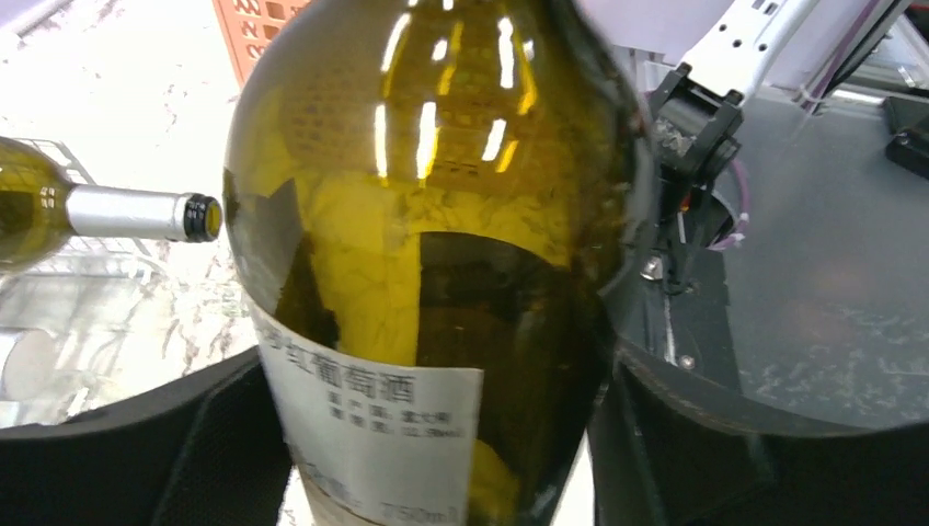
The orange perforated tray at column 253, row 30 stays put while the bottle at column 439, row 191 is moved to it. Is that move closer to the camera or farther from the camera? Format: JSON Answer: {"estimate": "farther"}
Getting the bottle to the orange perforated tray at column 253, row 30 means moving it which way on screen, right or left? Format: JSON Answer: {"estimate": "left"}
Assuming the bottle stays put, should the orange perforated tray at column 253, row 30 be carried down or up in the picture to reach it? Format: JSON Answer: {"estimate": "down"}
